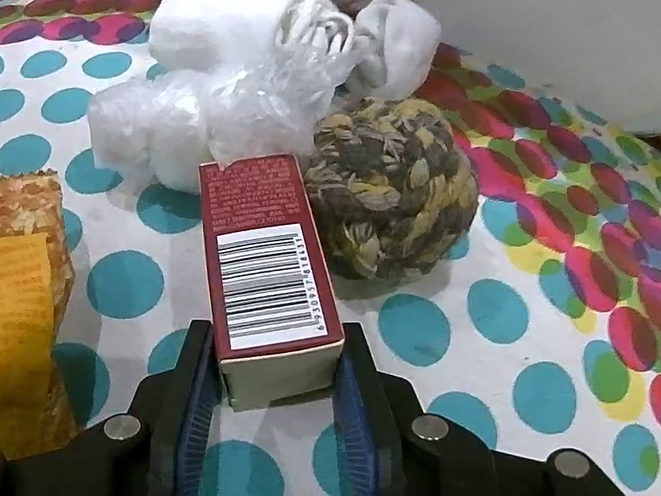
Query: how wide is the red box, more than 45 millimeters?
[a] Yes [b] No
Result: [b]
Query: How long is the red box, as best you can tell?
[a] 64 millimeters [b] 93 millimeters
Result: [a]
